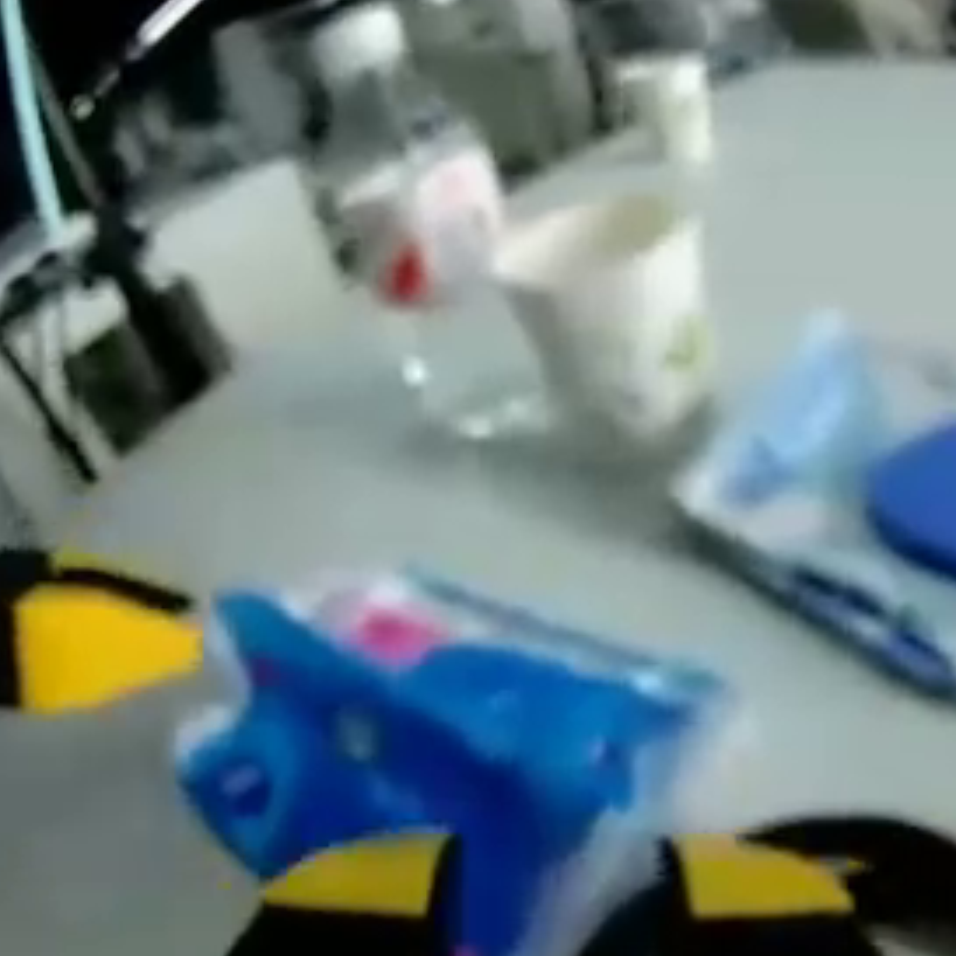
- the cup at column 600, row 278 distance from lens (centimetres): 20.2
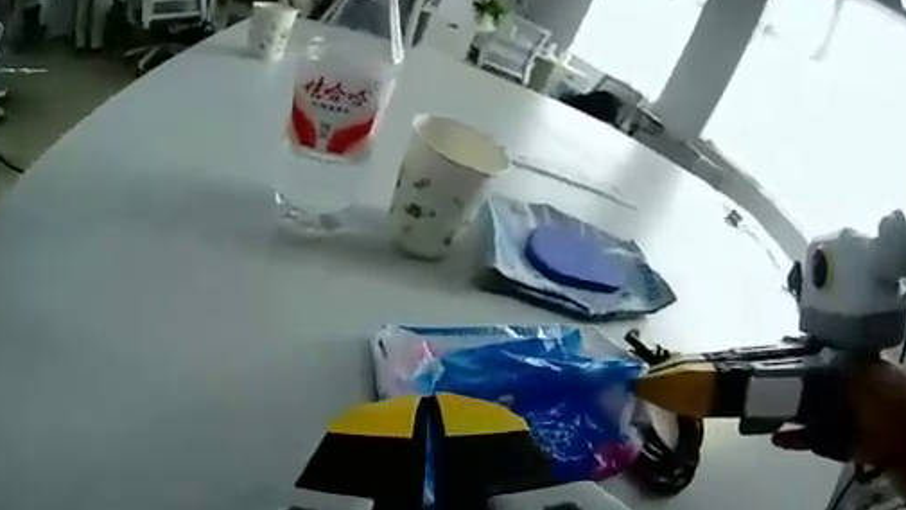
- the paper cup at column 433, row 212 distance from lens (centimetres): 23.4
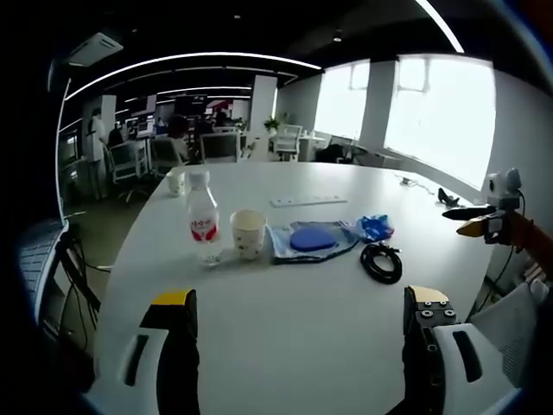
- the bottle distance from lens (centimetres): 25.9
